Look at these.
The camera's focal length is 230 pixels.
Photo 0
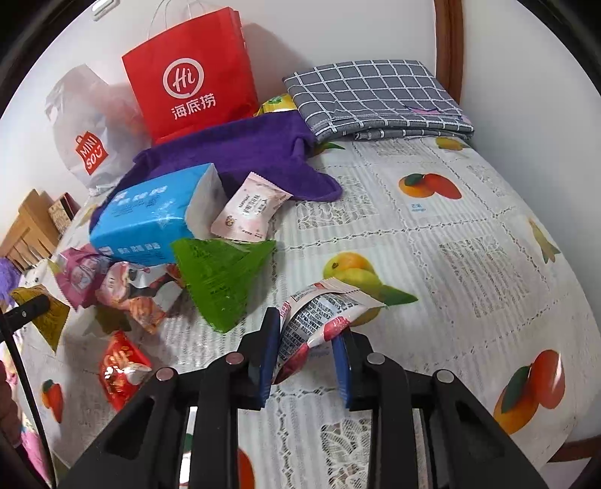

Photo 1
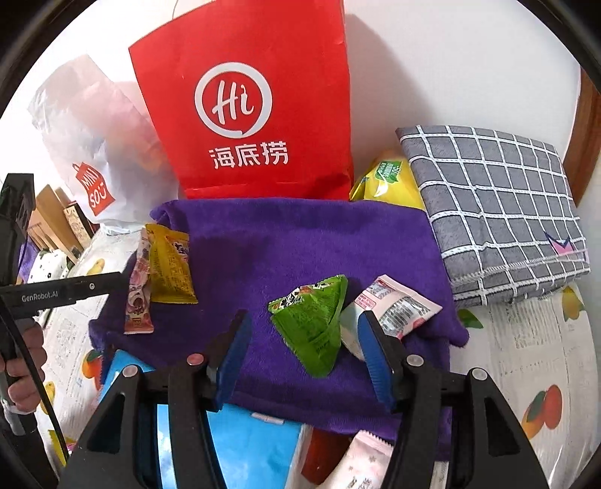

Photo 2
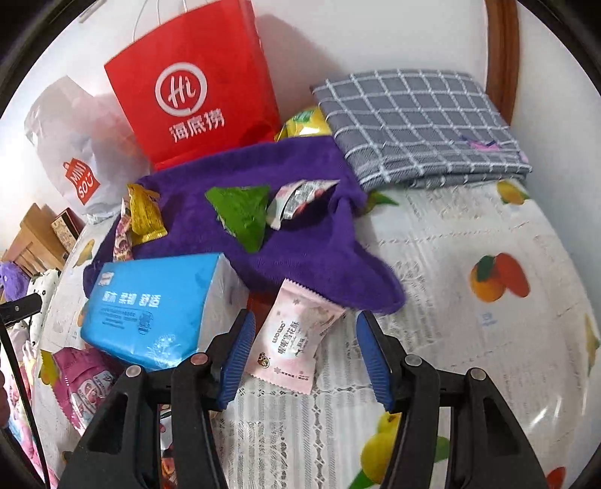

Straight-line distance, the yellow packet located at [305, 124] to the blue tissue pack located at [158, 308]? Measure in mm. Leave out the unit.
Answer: 298
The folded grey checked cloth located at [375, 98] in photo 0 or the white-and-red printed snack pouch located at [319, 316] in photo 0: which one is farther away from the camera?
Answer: folded grey checked cloth
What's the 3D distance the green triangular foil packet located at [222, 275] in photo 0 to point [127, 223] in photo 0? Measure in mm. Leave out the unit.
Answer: 123
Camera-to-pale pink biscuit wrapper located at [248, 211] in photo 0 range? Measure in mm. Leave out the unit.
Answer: 202
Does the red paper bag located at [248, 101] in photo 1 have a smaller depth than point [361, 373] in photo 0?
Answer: No.
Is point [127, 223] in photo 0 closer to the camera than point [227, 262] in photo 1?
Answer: Yes.
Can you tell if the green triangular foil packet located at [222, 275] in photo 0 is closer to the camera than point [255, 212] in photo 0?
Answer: Yes.
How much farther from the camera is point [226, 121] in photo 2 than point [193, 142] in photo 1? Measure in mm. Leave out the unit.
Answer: 56
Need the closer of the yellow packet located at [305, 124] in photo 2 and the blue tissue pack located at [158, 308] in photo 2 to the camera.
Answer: blue tissue pack
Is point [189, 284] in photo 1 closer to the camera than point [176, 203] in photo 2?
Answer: Yes.
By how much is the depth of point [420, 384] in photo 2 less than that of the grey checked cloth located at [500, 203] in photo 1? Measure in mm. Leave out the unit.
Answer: 141
